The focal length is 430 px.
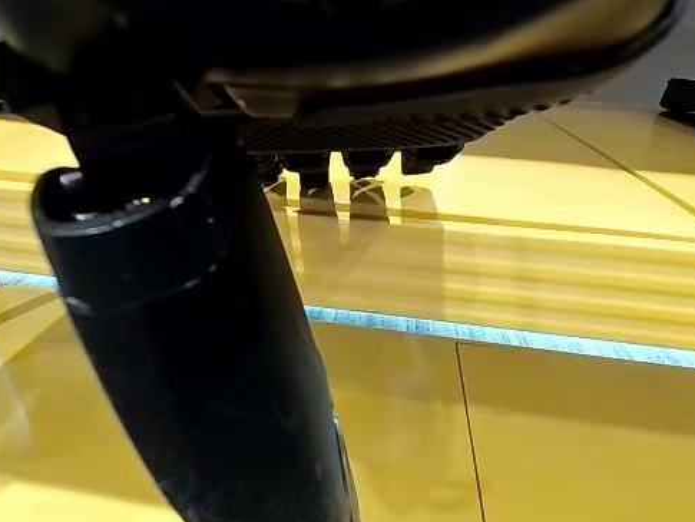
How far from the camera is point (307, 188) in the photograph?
163 millimetres

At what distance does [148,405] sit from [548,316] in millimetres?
139

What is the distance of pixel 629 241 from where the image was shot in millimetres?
145

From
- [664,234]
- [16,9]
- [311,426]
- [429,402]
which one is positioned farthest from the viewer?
[429,402]

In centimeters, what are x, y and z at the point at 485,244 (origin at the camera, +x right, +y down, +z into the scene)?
(4.7, -0.6, 15.1)

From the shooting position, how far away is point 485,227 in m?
0.151

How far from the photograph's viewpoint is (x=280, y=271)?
6.8cm

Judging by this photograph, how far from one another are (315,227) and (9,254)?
12.8 centimetres

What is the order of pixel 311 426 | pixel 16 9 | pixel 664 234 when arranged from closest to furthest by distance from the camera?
1. pixel 16 9
2. pixel 311 426
3. pixel 664 234

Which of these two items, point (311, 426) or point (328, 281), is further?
point (328, 281)

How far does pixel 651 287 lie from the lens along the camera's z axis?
0.489 ft

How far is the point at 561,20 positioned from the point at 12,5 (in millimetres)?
62

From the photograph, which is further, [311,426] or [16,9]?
[311,426]

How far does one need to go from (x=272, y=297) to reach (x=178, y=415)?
22 mm

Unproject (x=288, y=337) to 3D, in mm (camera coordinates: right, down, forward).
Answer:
(-9, 12, 68)

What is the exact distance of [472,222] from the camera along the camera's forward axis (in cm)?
15.2

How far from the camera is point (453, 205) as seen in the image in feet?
0.525

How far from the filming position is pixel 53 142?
0.653 ft

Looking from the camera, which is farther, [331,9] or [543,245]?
[543,245]

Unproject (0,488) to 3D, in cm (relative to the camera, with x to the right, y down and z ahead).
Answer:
(-38.3, 25.1, 45.4)

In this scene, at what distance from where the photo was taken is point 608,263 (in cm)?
14.8

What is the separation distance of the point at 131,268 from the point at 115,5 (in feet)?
0.100

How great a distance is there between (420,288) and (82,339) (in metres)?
0.120
